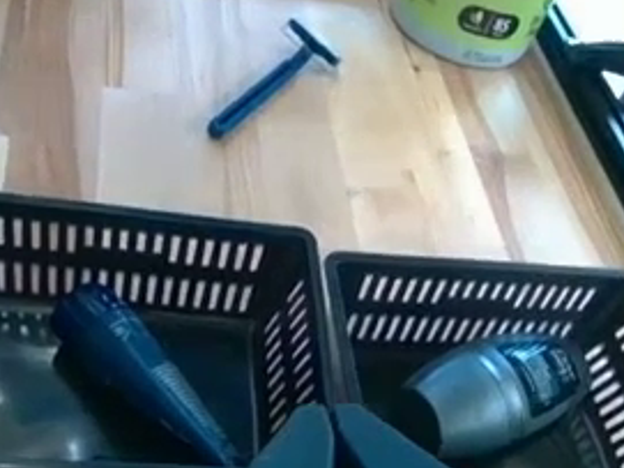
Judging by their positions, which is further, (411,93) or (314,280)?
(411,93)

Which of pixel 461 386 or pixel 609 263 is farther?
pixel 609 263

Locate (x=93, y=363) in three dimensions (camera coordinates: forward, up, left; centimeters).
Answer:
(27.6, -4.9, 8.3)

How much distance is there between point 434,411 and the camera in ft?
0.93

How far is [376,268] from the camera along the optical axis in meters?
0.31

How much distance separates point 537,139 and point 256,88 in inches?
7.33

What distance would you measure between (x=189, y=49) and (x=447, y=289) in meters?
0.23

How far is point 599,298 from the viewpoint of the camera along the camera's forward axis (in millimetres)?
350

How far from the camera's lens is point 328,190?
1.341 ft

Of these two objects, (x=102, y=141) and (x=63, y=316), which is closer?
(x=63, y=316)

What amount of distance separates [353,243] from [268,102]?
10.9cm

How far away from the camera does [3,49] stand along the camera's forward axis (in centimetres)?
41.1

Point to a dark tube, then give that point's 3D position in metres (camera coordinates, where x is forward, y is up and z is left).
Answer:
[139,386], at (0.265, -0.055, 0.063)

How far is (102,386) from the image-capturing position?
0.958 feet

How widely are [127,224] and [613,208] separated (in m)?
0.31

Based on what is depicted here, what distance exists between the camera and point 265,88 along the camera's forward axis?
0.44 meters

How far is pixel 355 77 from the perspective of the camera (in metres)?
0.48

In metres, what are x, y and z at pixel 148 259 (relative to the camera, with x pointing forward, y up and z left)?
(0.303, -0.011, 0.067)
